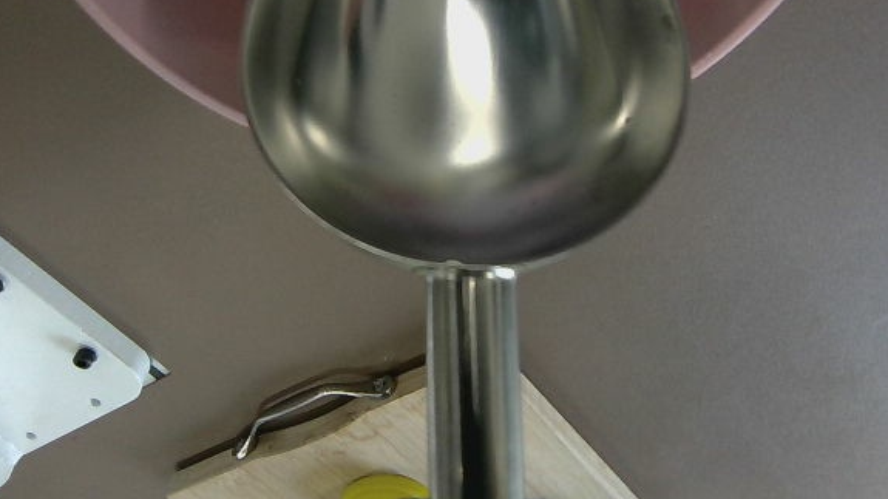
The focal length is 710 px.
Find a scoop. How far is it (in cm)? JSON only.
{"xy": [465, 53], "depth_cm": 13.8}
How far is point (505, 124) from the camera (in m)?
0.14
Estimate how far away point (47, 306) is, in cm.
36.0
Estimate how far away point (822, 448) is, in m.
0.41
